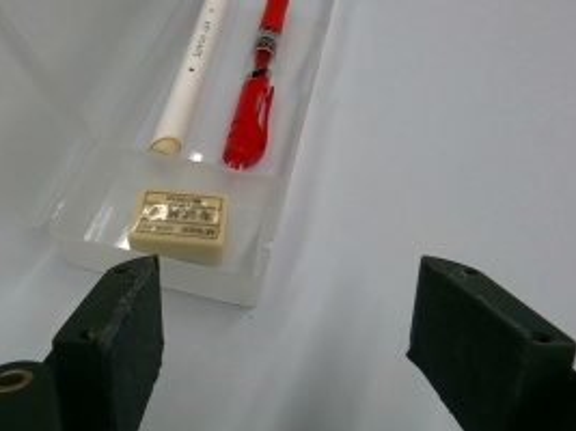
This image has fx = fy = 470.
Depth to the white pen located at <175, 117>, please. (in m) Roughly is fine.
0.19 m.
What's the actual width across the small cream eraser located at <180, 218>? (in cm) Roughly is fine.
3 cm.
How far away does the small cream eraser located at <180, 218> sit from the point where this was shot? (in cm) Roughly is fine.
16 cm.
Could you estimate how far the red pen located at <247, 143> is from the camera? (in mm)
188 mm.
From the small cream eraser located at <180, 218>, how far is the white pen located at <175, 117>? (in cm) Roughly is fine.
5 cm.
